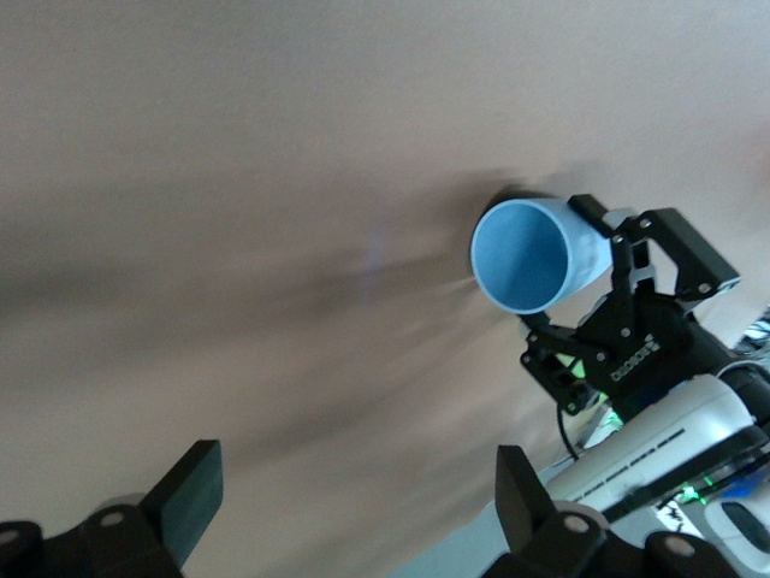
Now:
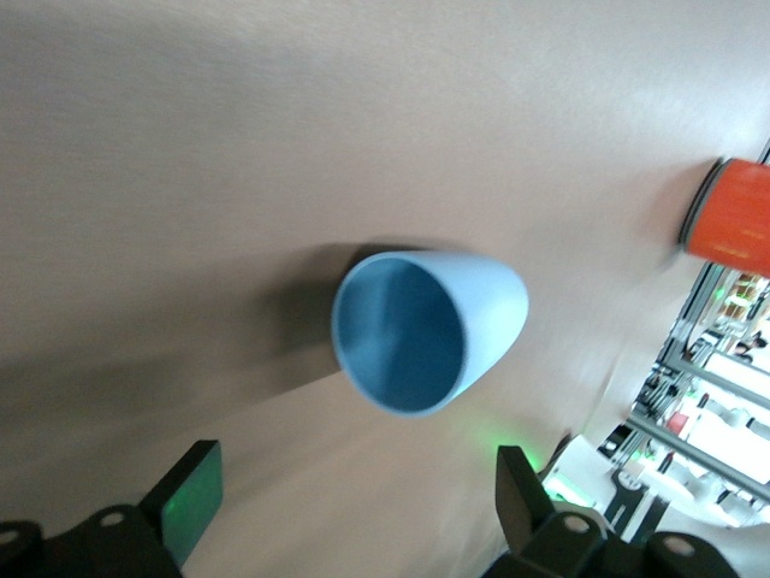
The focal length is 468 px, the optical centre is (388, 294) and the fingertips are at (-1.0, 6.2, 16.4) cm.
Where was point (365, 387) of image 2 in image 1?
[490, 292]
